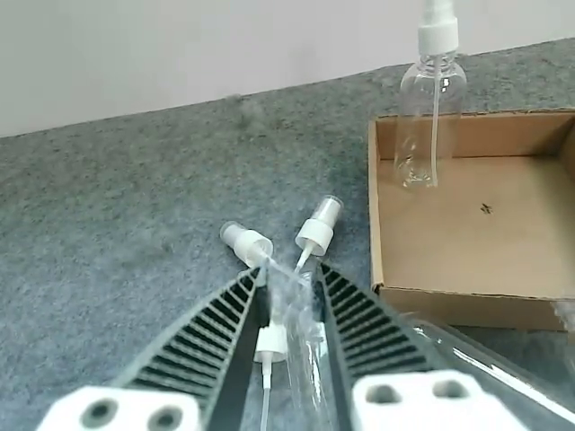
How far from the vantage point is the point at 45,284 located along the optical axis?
15.99 inches

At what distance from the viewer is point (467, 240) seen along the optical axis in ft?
1.211

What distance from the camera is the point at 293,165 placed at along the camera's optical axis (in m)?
0.500

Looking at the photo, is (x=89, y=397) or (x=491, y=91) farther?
(x=491, y=91)

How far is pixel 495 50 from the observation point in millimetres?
655

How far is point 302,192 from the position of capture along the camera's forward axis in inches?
18.20

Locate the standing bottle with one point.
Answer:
(430,118)

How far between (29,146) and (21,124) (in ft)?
0.255

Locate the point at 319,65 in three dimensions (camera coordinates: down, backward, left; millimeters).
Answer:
(-236, -653, -53)

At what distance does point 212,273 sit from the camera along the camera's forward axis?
0.391m

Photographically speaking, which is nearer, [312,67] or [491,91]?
[491,91]

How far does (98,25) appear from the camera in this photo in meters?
0.573

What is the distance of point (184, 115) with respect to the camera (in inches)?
24.47

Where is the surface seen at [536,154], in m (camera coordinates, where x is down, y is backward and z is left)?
(-0.062, -0.436, -0.268)

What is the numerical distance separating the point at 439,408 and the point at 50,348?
366mm

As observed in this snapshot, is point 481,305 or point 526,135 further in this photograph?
point 526,135

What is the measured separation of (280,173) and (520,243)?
0.262 m

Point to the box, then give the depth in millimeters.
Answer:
(467, 225), 381 millimeters

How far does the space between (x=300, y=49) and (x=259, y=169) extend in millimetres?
242
